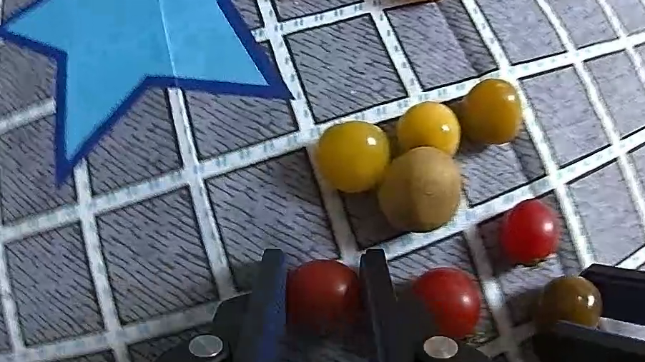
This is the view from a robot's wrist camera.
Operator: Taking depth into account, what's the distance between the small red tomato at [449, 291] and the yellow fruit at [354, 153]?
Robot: 4.7 cm
